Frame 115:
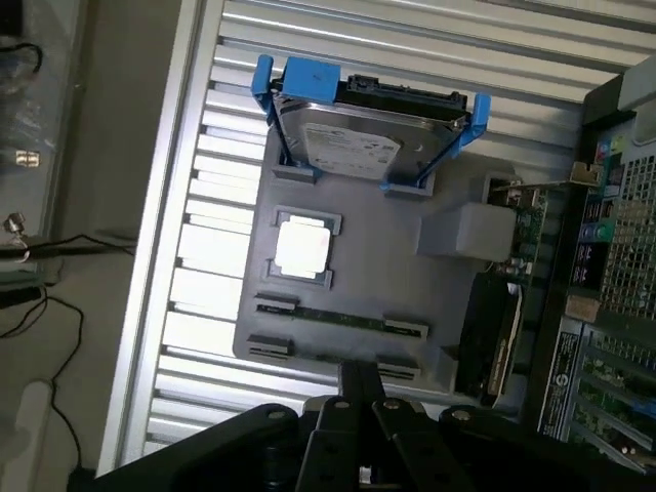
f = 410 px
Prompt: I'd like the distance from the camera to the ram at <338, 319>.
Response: Roughly 34.5 centimeters.

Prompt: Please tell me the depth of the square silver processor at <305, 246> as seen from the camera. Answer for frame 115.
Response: 33.4 centimeters or so.

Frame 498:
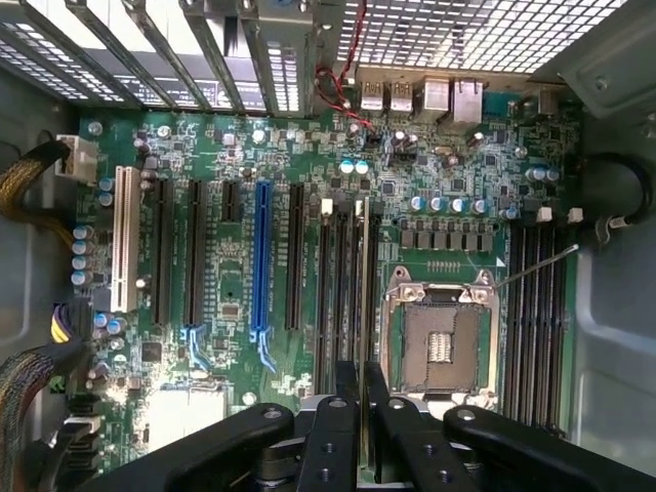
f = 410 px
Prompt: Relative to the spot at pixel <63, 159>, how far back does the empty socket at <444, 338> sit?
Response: Just about 4.4 centimeters.

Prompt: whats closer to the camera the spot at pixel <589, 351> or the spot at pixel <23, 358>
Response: It's the spot at pixel <23, 358>.

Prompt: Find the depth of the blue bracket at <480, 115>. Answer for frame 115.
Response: Approximately 18.8 centimeters.

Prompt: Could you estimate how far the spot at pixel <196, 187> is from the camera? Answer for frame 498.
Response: Estimated at 24.3 centimeters.

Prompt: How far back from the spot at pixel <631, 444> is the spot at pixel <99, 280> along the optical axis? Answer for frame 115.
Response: That's about 96.0 centimeters.

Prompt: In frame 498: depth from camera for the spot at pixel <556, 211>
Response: Its depth is about 26.1 centimeters.

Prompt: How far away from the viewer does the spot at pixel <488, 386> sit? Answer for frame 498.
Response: Looks like 26.3 centimeters.

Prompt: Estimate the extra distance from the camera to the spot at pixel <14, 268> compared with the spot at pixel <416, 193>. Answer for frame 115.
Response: The spot at pixel <14, 268> sits 74.5 centimeters further back.

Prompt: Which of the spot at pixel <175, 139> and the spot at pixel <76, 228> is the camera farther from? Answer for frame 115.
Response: The spot at pixel <76, 228> is the more distant one.

